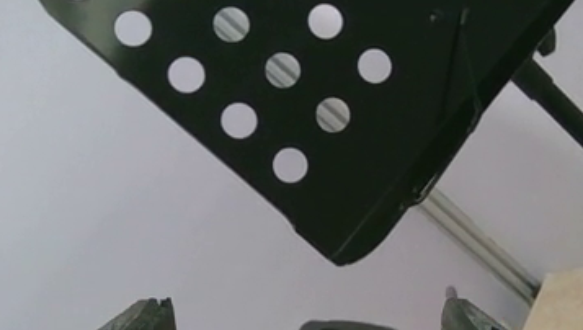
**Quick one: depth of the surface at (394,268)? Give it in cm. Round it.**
Roughly 104 cm from the viewpoint.

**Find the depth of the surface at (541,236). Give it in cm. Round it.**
About 103 cm.

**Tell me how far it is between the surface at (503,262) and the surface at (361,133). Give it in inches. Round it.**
It's about 29 in.

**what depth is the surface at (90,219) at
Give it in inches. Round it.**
34 in.

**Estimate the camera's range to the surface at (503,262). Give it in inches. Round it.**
Depth: 43 in.

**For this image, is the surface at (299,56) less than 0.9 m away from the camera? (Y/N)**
Y.

